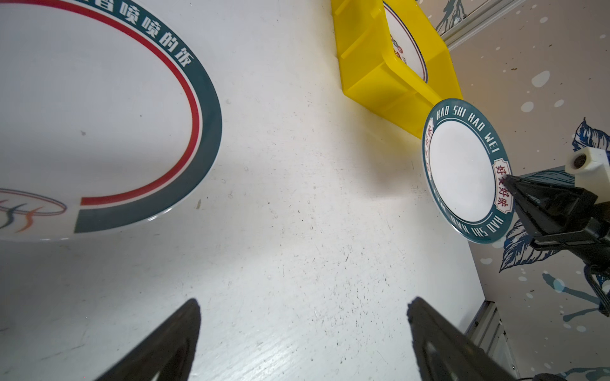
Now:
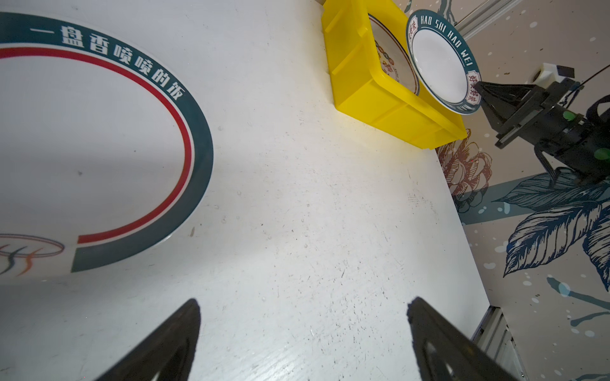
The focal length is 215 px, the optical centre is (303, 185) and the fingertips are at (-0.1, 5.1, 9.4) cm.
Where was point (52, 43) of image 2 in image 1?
out of view
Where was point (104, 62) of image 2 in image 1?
[109, 19]
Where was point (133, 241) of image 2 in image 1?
[139, 207]
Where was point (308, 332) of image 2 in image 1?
[312, 313]
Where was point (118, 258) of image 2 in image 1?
[123, 223]
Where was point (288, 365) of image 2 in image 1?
[292, 344]
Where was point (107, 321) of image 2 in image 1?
[110, 288]
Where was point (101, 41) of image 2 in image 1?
out of view
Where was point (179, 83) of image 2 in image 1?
[188, 48]
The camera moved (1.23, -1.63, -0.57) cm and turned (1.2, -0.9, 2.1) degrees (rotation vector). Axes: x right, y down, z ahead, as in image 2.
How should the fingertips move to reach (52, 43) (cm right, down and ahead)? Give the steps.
Same point in image 1: out of view, so can't triangulate
Depth ≈ 16.0 cm
Right of the camera ≈ -18.8 cm
Down from the camera ≈ -10.0 cm
From the fingertips = (right, down, depth) - fingertips = (-18.8, -10.0, 16.0) - (-0.1, 5.1, 9.4) = (-18.7, -15.1, 6.6) cm
Between the fingers? no
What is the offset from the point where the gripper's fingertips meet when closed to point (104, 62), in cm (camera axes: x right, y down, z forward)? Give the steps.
Same point in image 1: (109, 19)
Lens distortion: small, but non-square pixels can throw off triangulation
Depth ≈ 17.9 cm
Right of the camera ≈ -16.7 cm
Down from the camera ≈ -9.7 cm
From the fingertips = (right, down, depth) - fingertips = (-16.7, -9.7, 17.9) - (-0.1, 5.1, 9.4) = (-16.6, -14.8, 8.5) cm
Between the fingers? no
